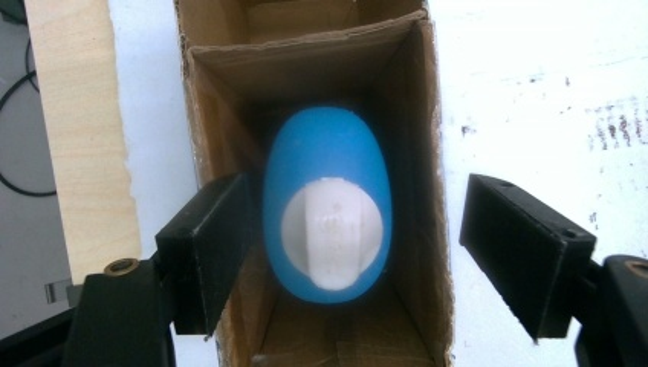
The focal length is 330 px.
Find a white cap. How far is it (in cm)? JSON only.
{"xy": [332, 233], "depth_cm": 9.6}
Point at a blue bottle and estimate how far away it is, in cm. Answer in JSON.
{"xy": [329, 184], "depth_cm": 10.4}
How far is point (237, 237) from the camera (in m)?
0.09
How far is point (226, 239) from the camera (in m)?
0.09
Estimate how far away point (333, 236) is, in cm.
9.6
